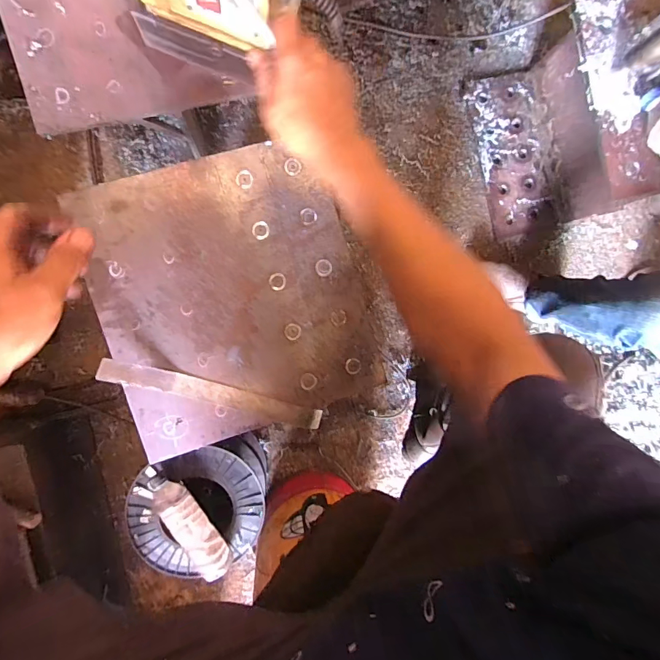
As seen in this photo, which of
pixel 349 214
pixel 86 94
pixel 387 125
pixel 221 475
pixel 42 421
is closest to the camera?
pixel 349 214

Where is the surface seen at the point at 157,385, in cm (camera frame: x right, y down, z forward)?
(-25.2, 8.1, 59.4)

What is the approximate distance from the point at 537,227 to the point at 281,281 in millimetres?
818

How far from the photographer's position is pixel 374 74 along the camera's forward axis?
3.405 ft

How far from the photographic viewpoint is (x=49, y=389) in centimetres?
95.5

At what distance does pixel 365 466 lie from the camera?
3.559ft

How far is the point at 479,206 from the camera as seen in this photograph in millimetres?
1098

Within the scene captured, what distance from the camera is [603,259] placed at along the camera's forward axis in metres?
1.156

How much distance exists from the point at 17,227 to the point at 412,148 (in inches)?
37.97

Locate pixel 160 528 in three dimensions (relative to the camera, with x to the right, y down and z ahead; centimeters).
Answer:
(-33.9, 39.7, 81.3)

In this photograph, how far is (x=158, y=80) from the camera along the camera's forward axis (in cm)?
58.9

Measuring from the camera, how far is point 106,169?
973 mm

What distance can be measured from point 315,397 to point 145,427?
257 millimetres

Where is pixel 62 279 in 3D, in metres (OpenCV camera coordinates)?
(-0.191, -0.036, 0.290)

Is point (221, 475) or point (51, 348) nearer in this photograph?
point (221, 475)

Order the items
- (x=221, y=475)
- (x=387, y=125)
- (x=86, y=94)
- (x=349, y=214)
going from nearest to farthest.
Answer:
1. (x=349, y=214)
2. (x=86, y=94)
3. (x=221, y=475)
4. (x=387, y=125)

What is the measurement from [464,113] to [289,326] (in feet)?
2.733

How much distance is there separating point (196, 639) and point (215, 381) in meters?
0.310

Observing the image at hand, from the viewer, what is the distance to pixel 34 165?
3.091ft

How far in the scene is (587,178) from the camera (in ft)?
3.458

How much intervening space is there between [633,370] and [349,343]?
0.945 metres

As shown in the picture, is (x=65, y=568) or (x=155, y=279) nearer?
(x=155, y=279)

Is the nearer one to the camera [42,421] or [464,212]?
[42,421]
